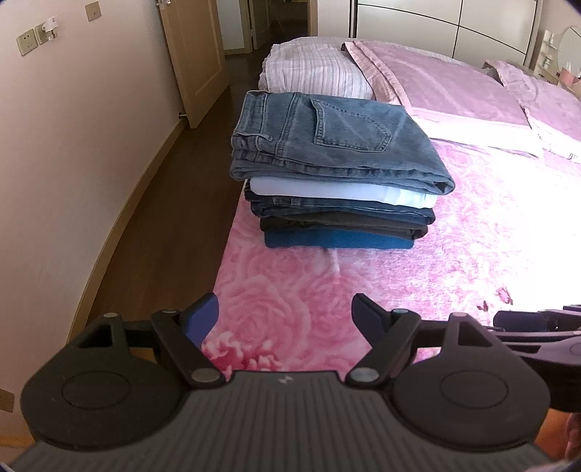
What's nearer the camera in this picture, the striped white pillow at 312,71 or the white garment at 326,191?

the white garment

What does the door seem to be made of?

It seems to be made of wood.

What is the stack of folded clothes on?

A bed with a pink patterned sheet.

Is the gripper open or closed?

The gripper is open.

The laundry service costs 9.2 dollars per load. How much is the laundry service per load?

9.2 dollars

